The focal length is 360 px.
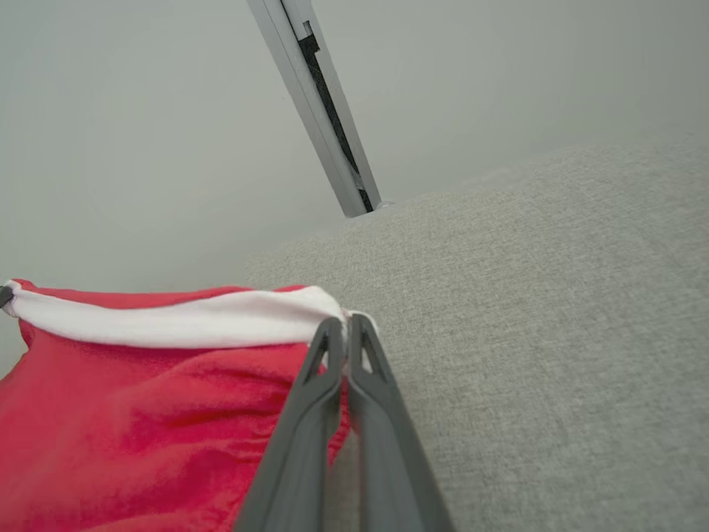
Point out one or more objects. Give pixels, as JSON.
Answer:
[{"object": "garment", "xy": [126, 413]}]

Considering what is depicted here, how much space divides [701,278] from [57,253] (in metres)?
0.852

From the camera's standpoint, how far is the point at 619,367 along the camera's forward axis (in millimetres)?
119

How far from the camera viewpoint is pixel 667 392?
107 millimetres

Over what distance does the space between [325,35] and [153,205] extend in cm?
37.0

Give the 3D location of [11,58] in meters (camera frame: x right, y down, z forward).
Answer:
(-0.471, -0.286, 0.483)

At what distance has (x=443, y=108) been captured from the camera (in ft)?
1.714

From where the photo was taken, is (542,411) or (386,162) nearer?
(542,411)

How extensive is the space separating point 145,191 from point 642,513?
672mm

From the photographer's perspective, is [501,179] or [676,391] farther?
[501,179]

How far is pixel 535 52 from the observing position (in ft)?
1.575

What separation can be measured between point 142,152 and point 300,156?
241 mm

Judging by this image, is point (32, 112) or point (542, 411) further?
point (32, 112)

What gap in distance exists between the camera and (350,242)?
264mm

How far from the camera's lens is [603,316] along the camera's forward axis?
137mm

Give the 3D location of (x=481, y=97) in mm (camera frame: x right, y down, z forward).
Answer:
(168, -224, 511)

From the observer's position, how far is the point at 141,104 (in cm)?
51.6

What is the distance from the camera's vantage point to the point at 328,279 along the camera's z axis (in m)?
0.226
